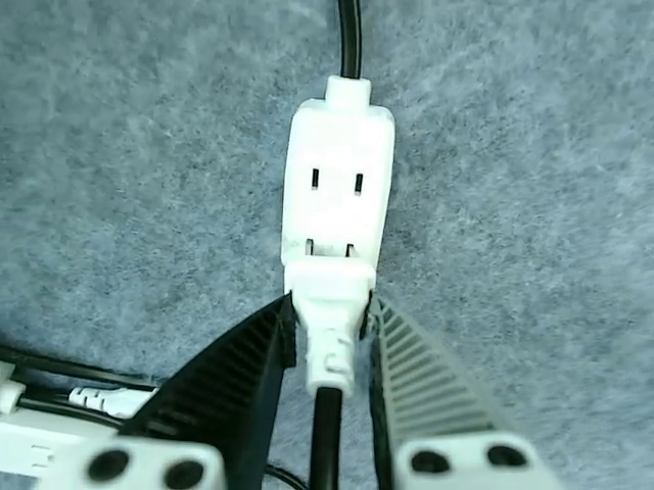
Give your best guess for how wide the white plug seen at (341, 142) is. 2.9 centimeters
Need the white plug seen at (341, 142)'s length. 8.1 centimeters
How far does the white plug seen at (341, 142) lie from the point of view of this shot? 12.5 centimeters
